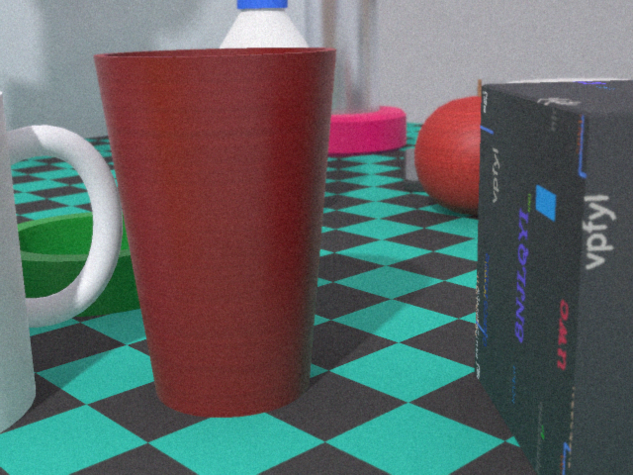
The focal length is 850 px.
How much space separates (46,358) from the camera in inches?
12.17

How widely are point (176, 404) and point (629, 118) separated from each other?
159mm

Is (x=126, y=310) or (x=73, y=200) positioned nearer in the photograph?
(x=126, y=310)

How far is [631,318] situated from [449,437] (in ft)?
0.246

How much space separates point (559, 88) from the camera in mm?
239

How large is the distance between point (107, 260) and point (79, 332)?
0.056m

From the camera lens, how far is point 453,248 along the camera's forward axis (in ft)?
1.455

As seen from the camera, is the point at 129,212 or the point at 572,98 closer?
the point at 572,98

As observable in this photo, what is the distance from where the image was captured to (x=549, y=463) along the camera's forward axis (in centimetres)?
21.1

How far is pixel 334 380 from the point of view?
285 mm

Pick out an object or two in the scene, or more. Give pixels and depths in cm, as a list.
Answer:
- cup (223, 215): 23.7 cm

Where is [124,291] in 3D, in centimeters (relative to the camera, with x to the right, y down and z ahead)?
(-8.1, 2.3, 35.6)

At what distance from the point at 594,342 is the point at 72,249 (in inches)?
11.92

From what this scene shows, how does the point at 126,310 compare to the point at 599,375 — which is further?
the point at 126,310

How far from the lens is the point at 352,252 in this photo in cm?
44.0

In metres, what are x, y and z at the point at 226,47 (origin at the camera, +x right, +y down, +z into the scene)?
(-0.052, -0.110, 0.492)

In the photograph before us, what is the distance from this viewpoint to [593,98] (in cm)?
20.8

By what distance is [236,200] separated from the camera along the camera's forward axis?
0.237 meters
